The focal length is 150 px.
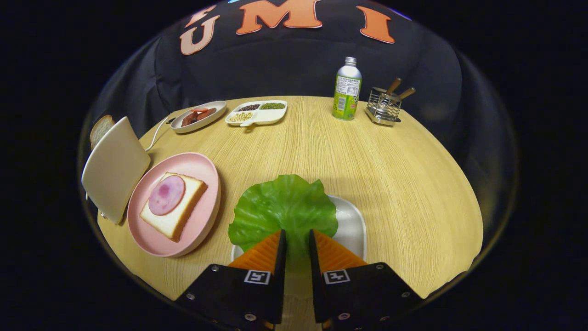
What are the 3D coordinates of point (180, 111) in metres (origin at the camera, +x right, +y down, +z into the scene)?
(-0.595, -0.347, 0.526)

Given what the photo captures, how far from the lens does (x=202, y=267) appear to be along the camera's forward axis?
116 mm

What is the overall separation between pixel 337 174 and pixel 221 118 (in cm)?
39.7

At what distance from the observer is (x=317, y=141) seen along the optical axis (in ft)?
1.00

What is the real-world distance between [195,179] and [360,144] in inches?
12.66

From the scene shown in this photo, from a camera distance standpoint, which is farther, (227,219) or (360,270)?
(227,219)

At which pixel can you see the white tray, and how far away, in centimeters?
(351, 220), 16.1 centimeters

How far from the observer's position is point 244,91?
0.59 metres

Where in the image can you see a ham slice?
[166,195]

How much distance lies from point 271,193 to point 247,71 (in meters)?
0.67

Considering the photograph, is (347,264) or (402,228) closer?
(347,264)

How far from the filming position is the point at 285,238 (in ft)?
0.42

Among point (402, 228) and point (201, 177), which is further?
point (201, 177)

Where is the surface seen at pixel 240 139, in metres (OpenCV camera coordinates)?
(-0.128, -0.083, 0.312)

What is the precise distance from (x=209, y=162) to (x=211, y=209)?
9.2 centimetres

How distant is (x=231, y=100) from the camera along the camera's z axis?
1.806 ft

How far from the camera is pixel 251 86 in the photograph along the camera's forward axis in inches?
22.33

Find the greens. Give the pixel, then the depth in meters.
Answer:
[282,209], 0.152 meters

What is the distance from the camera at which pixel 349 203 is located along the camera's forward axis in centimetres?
16.6

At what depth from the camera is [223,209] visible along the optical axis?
18.3cm
